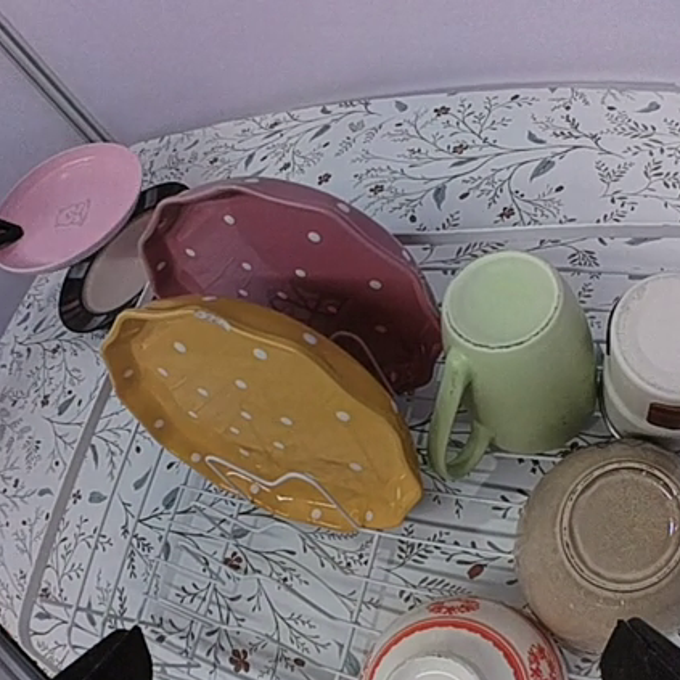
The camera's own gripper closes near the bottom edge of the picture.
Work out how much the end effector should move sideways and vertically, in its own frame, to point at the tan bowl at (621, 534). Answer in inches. You'd move 4.2 inches to the right and 2.5 inches down.
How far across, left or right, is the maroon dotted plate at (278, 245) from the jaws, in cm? 5.0 centimetres to the left or so.
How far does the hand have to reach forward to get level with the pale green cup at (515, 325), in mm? Close to 158 millimetres.
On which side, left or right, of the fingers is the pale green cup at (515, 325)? I'm going with right.
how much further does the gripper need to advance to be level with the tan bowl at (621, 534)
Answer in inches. The tan bowl at (621, 534): 4.0 inches.
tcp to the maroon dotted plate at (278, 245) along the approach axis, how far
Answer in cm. Looks like 23.2 centimetres.
